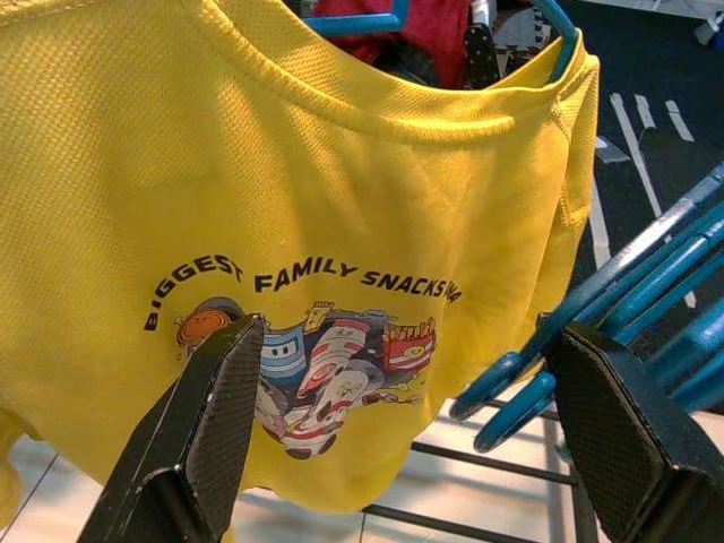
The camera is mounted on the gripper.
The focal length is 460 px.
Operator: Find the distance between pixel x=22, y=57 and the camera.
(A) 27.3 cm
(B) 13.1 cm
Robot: B
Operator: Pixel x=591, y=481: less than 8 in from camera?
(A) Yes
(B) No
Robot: A
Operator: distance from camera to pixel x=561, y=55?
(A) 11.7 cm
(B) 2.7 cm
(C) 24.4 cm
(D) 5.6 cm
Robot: C
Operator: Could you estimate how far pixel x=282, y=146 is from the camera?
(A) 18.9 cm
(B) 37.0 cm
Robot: A
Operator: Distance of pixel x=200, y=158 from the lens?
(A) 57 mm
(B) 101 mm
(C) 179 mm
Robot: C
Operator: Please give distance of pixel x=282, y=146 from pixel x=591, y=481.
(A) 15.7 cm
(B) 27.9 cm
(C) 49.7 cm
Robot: A
